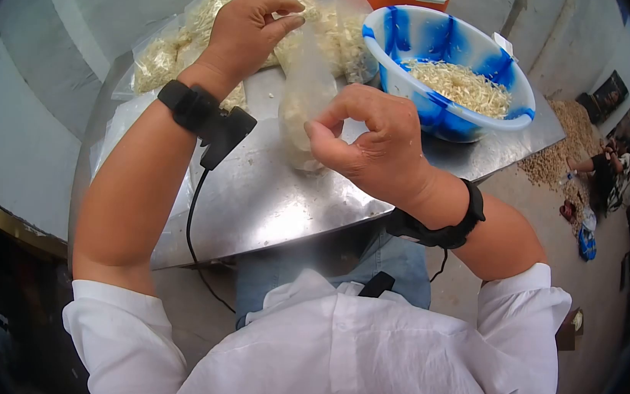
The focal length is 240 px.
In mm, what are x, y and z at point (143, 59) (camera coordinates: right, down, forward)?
(-426, -333, 389)

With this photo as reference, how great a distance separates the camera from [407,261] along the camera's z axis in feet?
1.536

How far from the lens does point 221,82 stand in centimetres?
17.3

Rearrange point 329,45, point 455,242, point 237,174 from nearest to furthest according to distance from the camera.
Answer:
point 455,242 → point 237,174 → point 329,45

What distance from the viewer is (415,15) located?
15.18 inches

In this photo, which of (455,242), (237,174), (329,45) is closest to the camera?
(455,242)

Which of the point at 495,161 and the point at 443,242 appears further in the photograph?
the point at 495,161

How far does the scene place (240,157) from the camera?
0.379m

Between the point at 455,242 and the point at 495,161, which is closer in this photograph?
the point at 455,242

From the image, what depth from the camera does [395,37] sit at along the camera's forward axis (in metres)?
0.422

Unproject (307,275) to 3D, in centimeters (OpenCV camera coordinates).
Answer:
(-1.5, 16.0, 45.8)

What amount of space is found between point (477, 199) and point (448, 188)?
1.35 inches

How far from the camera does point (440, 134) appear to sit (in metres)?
0.368

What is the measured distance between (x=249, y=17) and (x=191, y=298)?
1.148 meters

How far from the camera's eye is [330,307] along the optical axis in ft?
0.859

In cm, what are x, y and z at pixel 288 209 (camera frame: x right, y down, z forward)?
(-3.9, 1.9, 34.6)

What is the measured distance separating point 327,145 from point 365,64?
0.331 metres

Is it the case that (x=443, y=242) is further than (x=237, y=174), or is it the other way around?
(x=237, y=174)

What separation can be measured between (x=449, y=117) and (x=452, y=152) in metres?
0.101

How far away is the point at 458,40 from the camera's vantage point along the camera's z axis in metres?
0.403

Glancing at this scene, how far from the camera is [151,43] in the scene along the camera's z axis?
0.400m

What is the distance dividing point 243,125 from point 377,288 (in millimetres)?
324

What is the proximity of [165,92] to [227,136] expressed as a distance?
7.8 cm
